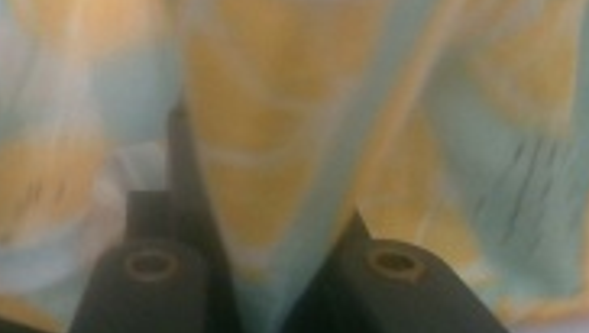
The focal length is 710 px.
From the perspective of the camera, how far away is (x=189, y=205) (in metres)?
0.081

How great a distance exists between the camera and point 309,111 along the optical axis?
108mm

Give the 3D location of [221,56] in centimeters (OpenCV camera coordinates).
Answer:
(-1.2, -1.8, 11.5)

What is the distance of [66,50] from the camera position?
0.424 feet

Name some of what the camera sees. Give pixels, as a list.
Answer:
- orange-print cloth [260,127]

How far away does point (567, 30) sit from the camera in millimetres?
133

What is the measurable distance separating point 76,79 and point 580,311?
93mm

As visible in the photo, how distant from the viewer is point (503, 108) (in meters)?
0.127

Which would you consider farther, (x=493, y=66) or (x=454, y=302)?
(x=493, y=66)

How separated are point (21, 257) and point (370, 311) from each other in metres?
0.072

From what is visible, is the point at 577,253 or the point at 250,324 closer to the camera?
the point at 250,324

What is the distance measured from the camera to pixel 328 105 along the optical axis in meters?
0.113

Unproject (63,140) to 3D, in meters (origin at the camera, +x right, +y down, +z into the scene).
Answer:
(-0.041, -0.005, 0.121)

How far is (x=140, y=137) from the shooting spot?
0.116 meters

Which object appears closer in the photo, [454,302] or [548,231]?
[454,302]

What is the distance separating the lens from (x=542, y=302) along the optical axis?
12.3 cm

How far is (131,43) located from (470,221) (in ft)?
0.216

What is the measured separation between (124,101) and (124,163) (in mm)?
12
